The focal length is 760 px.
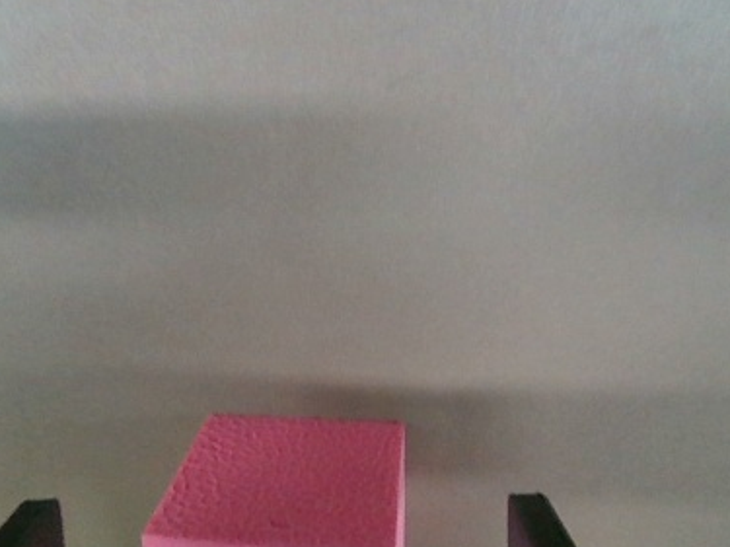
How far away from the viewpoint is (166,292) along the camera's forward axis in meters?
0.222

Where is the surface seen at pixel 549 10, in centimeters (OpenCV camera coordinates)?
(4.8, -6.8, 19.3)

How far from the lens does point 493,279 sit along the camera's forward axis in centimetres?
21.4

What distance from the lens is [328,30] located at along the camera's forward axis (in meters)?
0.198

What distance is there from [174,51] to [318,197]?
0.056 metres

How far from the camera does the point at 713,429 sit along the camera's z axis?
0.222 m

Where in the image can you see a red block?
(285, 510)

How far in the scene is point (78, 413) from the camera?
0.236 m

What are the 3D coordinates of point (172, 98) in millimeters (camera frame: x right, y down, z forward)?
(-54, -49, 206)

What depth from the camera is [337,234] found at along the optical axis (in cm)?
21.3

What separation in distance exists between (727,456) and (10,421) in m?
0.218

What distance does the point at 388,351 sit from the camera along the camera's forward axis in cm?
22.2

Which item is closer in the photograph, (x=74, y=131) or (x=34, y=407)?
(x=74, y=131)

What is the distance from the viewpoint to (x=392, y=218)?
0.692ft

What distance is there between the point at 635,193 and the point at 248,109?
4.24 inches

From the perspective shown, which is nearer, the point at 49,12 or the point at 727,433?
the point at 49,12

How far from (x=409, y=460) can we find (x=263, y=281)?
0.070 metres
